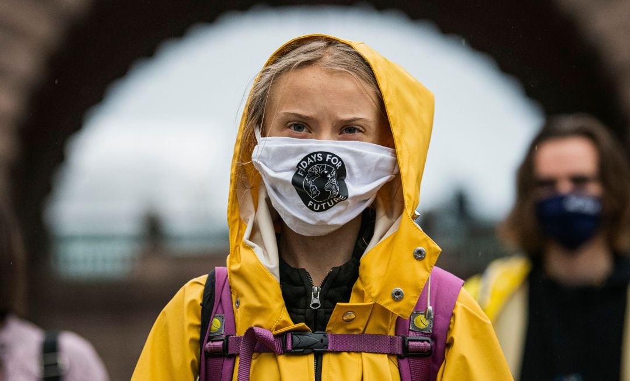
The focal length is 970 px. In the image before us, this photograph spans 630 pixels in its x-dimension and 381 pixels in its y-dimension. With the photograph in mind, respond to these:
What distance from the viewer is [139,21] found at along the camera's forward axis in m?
11.4

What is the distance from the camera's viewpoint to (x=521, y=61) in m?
4.65

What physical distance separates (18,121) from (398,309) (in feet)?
29.4

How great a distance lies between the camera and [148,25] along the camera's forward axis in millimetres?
11680

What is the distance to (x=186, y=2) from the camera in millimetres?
10164

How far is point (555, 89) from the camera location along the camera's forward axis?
9742mm

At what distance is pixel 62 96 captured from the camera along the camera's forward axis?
460 inches

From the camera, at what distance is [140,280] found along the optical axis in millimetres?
13953

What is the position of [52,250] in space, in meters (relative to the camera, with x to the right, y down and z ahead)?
(-3.96, 0.91, 14.67)

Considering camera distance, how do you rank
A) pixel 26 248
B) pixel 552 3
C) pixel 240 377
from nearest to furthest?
1. pixel 240 377
2. pixel 552 3
3. pixel 26 248

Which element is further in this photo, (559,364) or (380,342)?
(559,364)

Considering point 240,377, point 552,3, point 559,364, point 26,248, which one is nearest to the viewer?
point 240,377

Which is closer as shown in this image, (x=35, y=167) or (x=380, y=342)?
(x=380, y=342)

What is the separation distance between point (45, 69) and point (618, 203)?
8277 millimetres

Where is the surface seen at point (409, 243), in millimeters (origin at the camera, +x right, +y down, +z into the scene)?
(223, 126, 2301)

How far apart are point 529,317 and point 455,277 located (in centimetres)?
122

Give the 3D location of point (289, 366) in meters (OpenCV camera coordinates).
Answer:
(-0.06, 0.41, 2.26)

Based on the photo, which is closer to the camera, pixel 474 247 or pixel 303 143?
pixel 303 143

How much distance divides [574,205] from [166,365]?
78.9 inches

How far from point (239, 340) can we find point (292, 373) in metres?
0.16

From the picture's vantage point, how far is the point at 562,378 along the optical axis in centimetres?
342

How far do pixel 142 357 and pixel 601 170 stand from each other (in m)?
2.23

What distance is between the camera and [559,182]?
3.83 m
